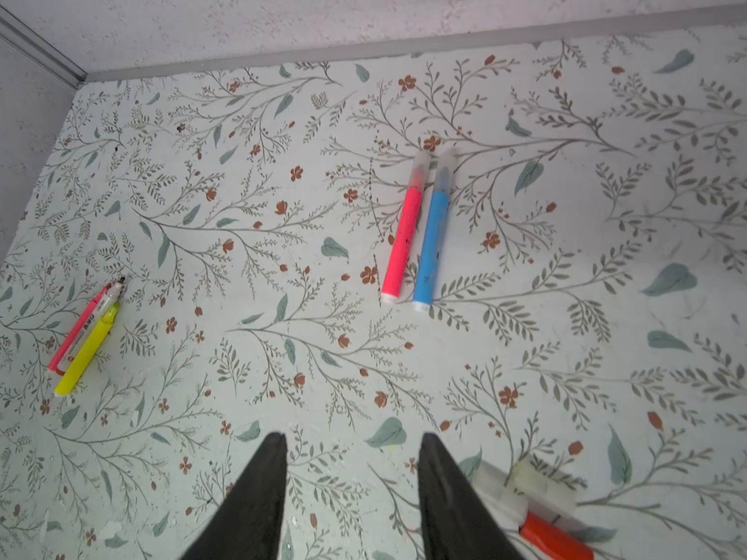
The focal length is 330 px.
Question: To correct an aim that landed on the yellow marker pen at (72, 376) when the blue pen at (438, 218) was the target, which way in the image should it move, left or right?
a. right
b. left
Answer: a

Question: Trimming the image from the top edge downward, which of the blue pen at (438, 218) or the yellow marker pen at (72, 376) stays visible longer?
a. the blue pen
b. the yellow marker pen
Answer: b

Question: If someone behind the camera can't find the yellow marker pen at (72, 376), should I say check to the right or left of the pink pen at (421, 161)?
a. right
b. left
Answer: b

